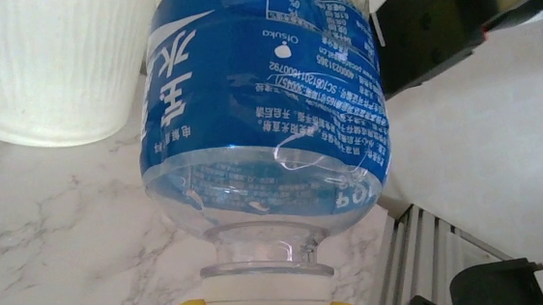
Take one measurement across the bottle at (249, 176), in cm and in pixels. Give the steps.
True size: about 5.7 cm
Endpoints: (143, 176), (385, 176)
Size in the image = 385 - 143 = 242 px
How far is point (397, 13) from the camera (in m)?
0.17
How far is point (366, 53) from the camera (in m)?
0.09
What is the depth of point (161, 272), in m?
0.37
